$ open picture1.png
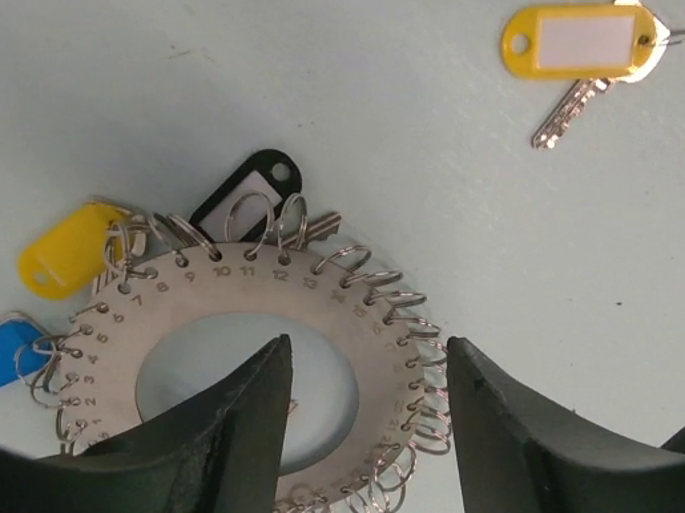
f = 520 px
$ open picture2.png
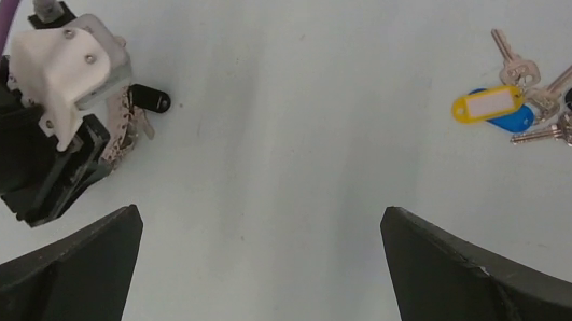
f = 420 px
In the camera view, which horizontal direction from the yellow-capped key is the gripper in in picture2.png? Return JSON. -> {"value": "left"}
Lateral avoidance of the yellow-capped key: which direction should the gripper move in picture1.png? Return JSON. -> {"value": "right"}
